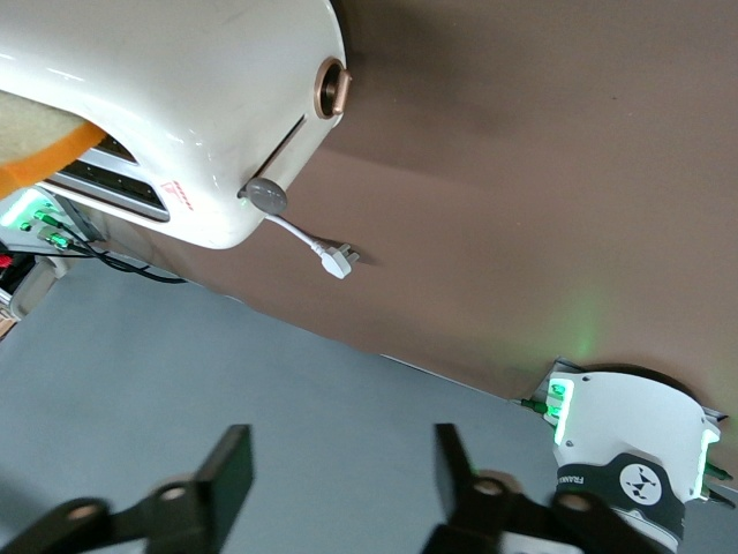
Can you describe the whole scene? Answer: A glossy white toaster rests on a brown tabletop, with bread in one slot and its plug lying beside it. White robot equipment with glowing green lights stands at the right and left edges, near a grey-blue area beyond the table. Two dark gripper fingers reach in from the bottom of the view.
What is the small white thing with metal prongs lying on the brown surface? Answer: It is an electrical plug on a white cord.
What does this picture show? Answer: A white toaster with a slice of bread sticking out of it sits on a brown surface, seen at a tilt from a robot gripper's camera.
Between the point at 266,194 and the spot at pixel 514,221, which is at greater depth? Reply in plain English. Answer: The spot at pixel 514,221.
